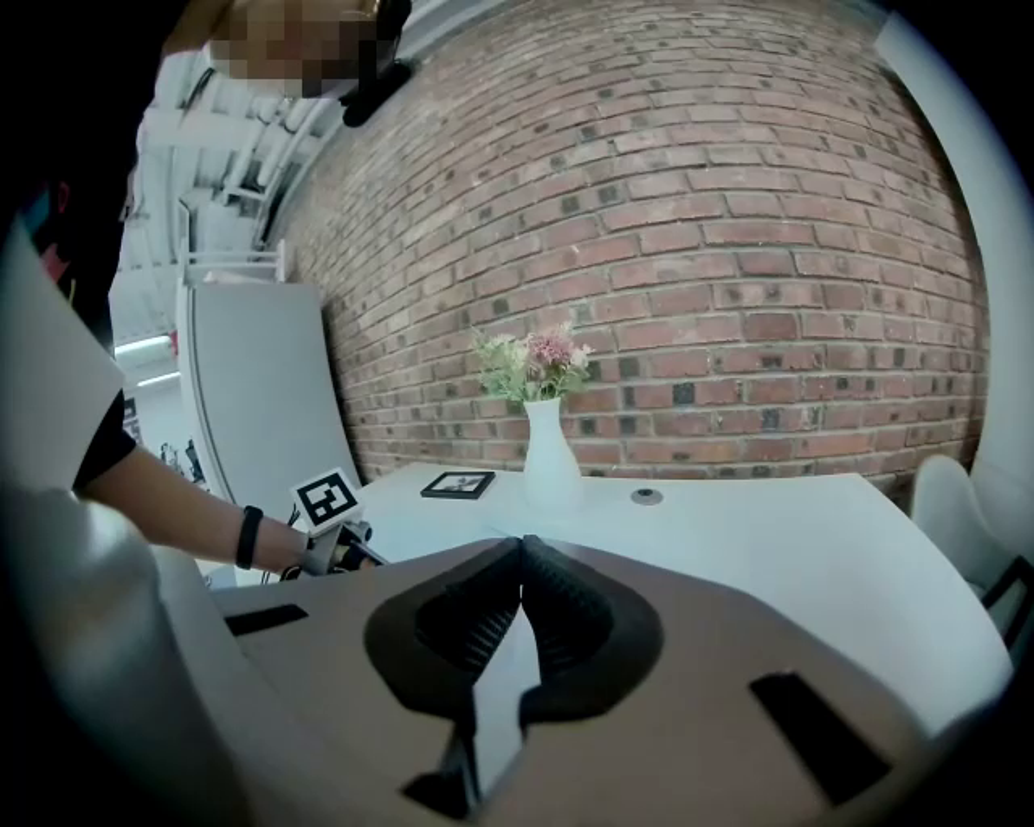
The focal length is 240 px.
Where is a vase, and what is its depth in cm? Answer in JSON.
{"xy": [551, 472], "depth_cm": 38.6}
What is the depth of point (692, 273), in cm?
36.5
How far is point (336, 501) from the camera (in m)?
0.219
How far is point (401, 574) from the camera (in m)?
0.069
